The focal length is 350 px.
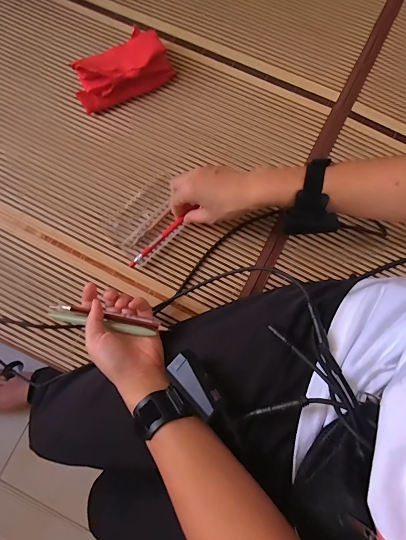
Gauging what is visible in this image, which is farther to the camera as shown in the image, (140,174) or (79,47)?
(79,47)

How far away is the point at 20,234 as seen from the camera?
0.53 m

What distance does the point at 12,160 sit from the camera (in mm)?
563

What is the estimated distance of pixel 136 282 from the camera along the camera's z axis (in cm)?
51.9

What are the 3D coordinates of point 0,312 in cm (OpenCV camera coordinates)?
(-28.9, 6.1, 50.4)

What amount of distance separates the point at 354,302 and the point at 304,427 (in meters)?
0.15

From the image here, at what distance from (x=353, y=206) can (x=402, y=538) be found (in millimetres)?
306

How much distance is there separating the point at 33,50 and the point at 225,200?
47.7 centimetres

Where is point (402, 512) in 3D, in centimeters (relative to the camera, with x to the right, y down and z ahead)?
(12.9, 15.8, 22.9)

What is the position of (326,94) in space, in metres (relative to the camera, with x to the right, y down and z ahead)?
(0.200, -0.285, 0.572)

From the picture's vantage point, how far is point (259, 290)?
0.51 m

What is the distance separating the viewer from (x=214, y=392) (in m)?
0.35

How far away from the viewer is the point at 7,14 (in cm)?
63.3

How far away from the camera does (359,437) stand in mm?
300

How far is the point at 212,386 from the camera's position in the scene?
35.7 cm

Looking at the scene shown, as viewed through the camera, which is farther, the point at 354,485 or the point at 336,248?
the point at 336,248

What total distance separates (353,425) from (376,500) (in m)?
0.08

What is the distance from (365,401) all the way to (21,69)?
0.73 metres

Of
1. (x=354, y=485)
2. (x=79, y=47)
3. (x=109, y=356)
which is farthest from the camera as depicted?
(x=79, y=47)

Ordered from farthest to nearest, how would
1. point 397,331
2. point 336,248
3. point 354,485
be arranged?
point 336,248 → point 397,331 → point 354,485

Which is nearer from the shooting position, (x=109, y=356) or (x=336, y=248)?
(x=109, y=356)

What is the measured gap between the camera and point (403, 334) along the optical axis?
1.114 feet

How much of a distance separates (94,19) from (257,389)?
2.192 feet
